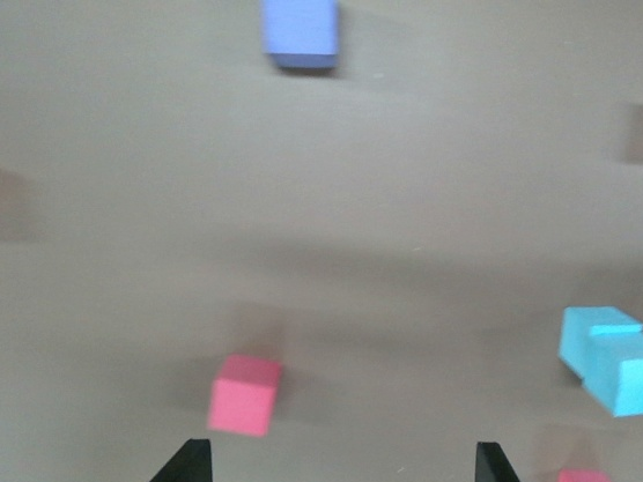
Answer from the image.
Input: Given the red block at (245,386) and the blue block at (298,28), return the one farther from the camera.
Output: the red block
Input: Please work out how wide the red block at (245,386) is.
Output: 6.5 cm
